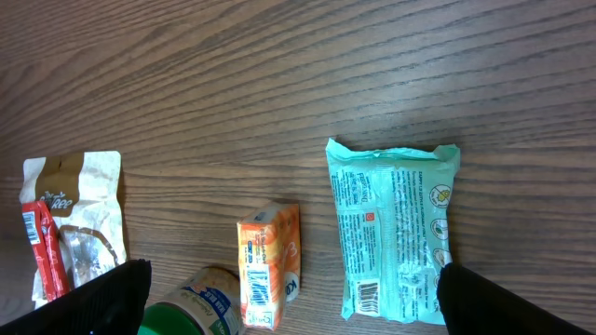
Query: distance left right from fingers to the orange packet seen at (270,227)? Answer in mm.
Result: The arm's lateral step to align the jaws with the orange packet seen at (270,227) is 16 mm left.
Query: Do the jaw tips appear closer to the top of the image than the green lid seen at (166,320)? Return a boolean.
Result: True.
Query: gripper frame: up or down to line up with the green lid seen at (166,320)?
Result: In the gripper frame, pointing straight at the green lid seen at (166,320) requires the gripper to move down.
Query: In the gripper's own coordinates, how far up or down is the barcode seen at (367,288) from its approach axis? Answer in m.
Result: For the arm to point straight at the barcode seen at (367,288), its up/down shift in the gripper's own frame is 0.084 m down.
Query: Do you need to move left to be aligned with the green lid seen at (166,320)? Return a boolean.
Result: true
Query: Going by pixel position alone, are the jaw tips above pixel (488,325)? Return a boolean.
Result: True.
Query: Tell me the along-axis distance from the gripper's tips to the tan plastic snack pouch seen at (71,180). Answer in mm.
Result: The approach-axis offset between the TCP and the tan plastic snack pouch seen at (71,180) is 192 mm.
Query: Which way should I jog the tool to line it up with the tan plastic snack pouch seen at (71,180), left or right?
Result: Relative to the gripper, the tan plastic snack pouch seen at (71,180) is on the left.
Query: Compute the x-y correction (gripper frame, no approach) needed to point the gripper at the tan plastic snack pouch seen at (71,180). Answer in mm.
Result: In gripper coordinates, pointing the fingers straight at the tan plastic snack pouch seen at (71,180) calls for a shift of 225 mm left and 66 mm down.
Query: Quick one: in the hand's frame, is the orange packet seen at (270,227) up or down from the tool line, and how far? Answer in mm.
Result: For the arm to point straight at the orange packet seen at (270,227), its up/down shift in the end effector's frame is 41 mm down.
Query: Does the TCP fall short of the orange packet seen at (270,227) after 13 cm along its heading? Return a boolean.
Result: false
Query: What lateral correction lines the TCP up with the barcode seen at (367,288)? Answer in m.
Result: The sideways correction needed to align the end effector with the barcode seen at (367,288) is 0.047 m right.
